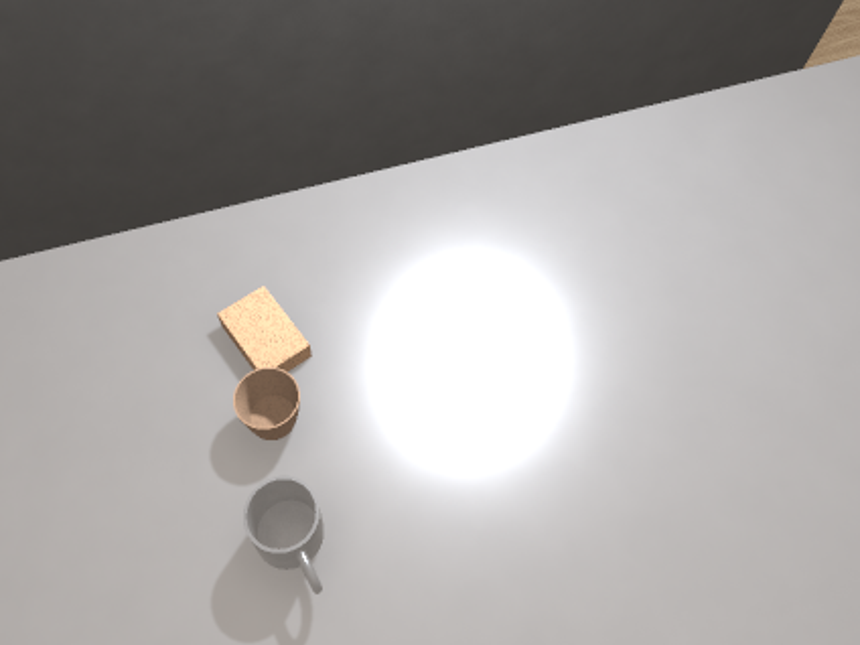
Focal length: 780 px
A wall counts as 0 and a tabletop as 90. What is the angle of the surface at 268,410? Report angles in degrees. around 89 deg
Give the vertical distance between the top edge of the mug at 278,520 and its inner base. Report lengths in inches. around 2.8 inches
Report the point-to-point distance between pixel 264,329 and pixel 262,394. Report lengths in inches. around 3.1 inches
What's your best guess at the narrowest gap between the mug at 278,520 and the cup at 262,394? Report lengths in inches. around 2.3 inches
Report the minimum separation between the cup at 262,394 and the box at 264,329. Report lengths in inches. around 0.3 inches
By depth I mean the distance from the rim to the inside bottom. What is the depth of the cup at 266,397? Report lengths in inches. around 2.2 inches
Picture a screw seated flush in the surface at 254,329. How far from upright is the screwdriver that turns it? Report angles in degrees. around 0 deg
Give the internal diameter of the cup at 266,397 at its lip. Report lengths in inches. around 2.7 inches
